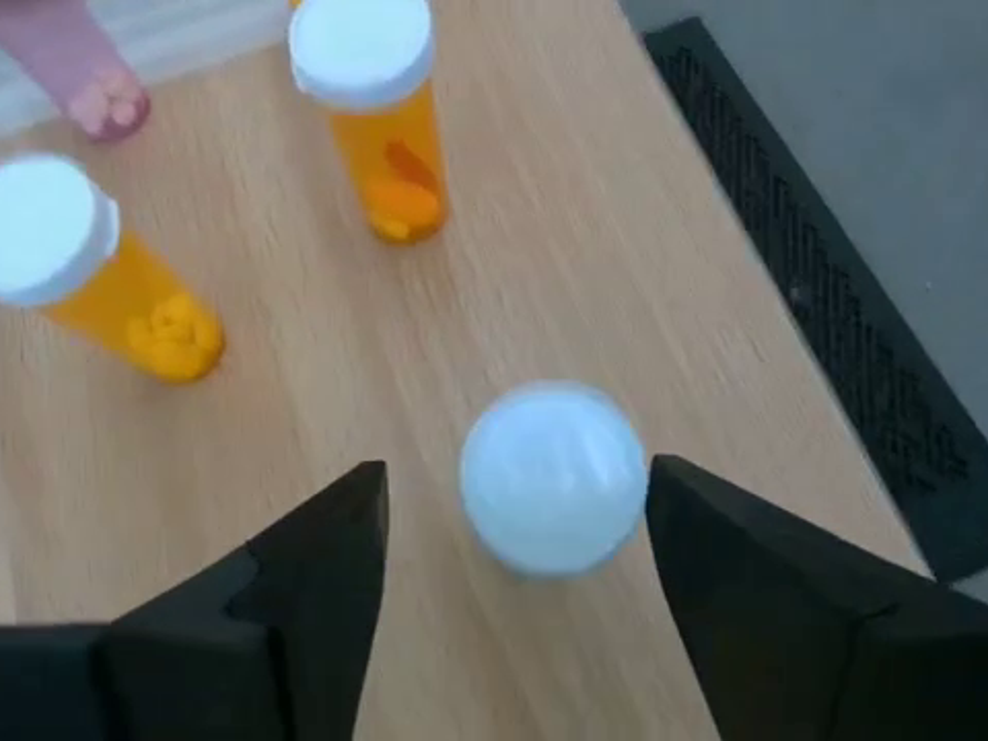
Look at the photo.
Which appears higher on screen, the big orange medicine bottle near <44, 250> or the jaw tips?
the big orange medicine bottle near <44, 250>
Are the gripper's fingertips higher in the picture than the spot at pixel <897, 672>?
yes
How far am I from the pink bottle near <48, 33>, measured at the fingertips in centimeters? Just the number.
15.7
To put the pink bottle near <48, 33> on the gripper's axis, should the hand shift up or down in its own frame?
up
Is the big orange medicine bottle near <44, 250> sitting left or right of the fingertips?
left
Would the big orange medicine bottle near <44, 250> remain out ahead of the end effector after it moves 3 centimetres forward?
no
